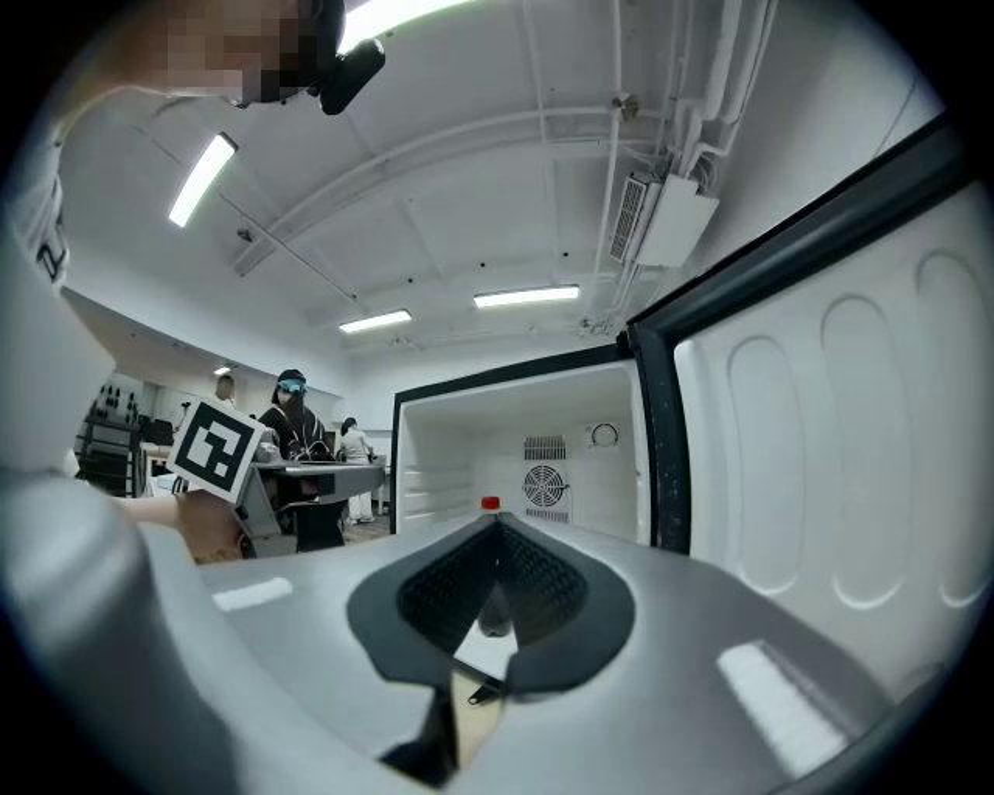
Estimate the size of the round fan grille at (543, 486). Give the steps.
Actual size ≈ 8.2 cm
Edges: (534, 467), (553, 505)
Apparent size = sqrt((553 - 534)^2 + (505 - 467)^2) = 42 px
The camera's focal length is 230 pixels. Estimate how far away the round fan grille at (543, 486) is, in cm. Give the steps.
Depth = focal length * actual size / apparent size = 230 * 8.2 / 42 = 44.9 cm
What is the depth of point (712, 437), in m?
0.110
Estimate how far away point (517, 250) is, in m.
2.648
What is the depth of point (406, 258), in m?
2.709
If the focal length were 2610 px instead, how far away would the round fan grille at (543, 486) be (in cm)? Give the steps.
Depth = focal length * actual size / apparent size = 2610 * 8.2 / 42 = 509.6 cm
